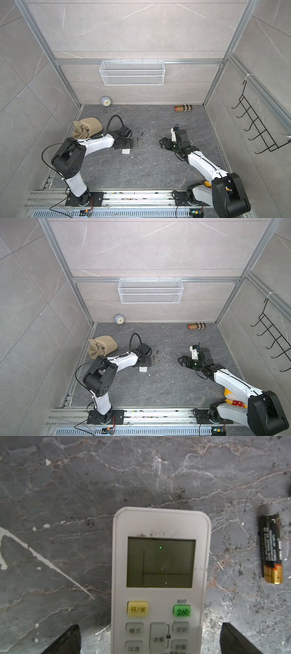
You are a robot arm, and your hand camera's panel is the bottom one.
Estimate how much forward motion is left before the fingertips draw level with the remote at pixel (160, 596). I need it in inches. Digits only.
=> 0.4
